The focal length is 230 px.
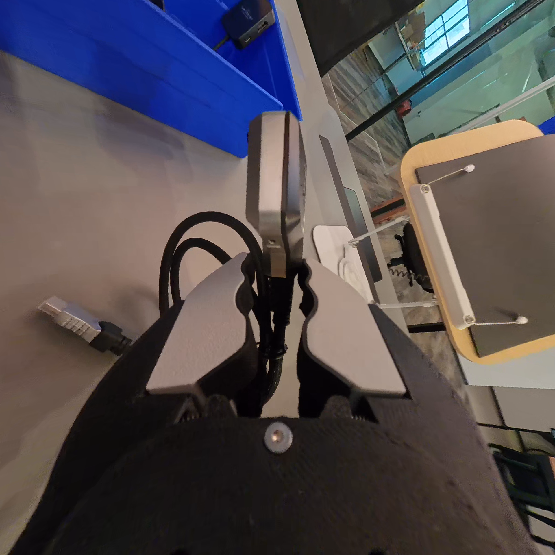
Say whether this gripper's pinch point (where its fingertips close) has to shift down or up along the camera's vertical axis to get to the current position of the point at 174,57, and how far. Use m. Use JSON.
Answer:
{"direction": "up", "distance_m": 0.172}

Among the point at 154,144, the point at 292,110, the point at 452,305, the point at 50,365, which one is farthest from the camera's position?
the point at 452,305

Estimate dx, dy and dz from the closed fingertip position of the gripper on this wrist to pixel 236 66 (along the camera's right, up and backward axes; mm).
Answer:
(-61, 304, -203)

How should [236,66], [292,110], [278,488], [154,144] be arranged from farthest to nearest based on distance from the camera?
[236,66]
[292,110]
[154,144]
[278,488]

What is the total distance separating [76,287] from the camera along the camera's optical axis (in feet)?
0.565

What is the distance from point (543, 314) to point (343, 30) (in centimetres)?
118.4

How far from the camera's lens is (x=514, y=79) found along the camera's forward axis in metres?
3.939

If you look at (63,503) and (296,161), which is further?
(296,161)

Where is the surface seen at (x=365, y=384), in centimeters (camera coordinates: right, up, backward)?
(2.4, -2.9, -6.4)

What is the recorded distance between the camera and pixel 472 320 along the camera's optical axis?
31.4 centimetres

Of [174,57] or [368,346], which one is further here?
[174,57]

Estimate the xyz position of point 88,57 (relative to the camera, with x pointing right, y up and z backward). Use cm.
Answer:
(-15.1, 17.5, -18.6)

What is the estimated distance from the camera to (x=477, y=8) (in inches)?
157.62

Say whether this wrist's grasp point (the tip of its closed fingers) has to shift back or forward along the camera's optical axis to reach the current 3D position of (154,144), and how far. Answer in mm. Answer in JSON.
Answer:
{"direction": "forward", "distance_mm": 105}

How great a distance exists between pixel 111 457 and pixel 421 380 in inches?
3.05

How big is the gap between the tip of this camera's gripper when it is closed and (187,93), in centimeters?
20.9

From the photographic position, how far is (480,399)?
4.329 m

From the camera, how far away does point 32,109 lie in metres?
0.181

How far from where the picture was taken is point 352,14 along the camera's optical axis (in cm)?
90.4

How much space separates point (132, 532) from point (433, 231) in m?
0.389

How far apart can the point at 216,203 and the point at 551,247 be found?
490 millimetres

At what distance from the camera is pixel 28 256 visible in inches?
6.24

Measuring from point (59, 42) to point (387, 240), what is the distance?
3.268 metres

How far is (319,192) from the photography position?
1.612 feet

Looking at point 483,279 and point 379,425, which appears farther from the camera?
point 483,279

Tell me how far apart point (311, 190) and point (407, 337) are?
0.439 meters

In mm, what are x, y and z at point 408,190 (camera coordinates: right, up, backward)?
(197, 130, -349)
